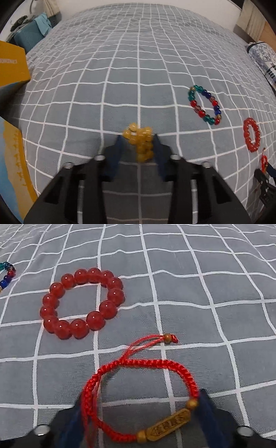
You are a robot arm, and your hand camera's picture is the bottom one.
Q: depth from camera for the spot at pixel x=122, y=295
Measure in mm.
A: The camera is 151 millimeters from the spot at pixel x=122, y=295.
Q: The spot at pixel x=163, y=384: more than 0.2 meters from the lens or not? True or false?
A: false
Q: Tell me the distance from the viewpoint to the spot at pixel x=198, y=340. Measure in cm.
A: 13.2 centimeters.
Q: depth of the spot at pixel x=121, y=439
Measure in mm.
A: Depth: 98 millimeters.
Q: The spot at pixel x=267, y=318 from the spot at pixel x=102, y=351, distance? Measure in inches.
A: Just about 5.5 inches.
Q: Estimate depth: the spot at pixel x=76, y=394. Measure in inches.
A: Roughly 4.6 inches.
